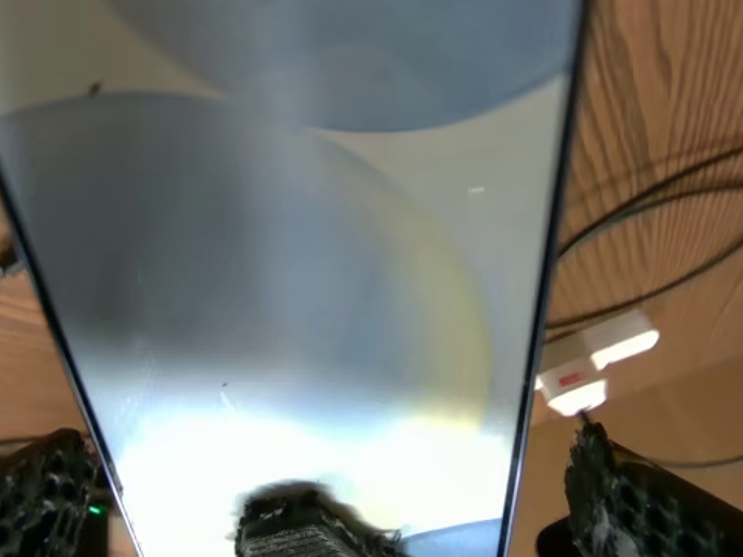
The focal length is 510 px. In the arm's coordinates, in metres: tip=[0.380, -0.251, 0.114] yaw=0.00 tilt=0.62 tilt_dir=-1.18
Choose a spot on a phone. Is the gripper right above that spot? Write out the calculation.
Phone: at (279, 161)
Spot straight below the gripper: (332, 457)
Gap right in the image ≈ -0.001 m
Gap up in the image ≈ 0.051 m
Image right, in the arm's axes = (cos(yaw), sin(yaw)) = (cos(0.00), sin(0.00)) = (1.000, 0.000)
Image up, in the arm's axes = (-sin(yaw), cos(yaw)) = (0.000, 1.000)
Move = gap right × image right + gap up × image up = -0.001 × (1.000, 0.000) + 0.051 × (0.000, 1.000) = (-0.001, 0.051) m
New position = tip + move = (0.380, -0.251) + (-0.001, 0.051) = (0.379, -0.200) m
Distance to move = √((-0.001)² + 0.051²) = 0.051 m
Lined up (within 0.02 m)? 0.051 ≥ 0.02, so no
